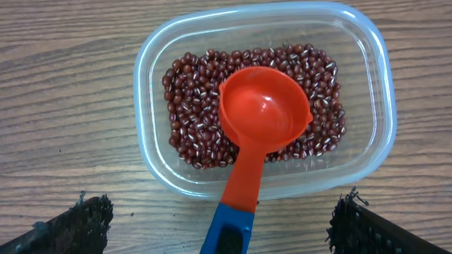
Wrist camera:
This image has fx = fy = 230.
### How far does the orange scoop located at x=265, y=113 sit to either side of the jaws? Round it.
right: 3 cm

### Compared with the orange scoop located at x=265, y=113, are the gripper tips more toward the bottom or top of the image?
bottom

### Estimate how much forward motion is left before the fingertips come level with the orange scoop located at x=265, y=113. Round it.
9 cm

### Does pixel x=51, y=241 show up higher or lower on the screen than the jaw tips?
lower

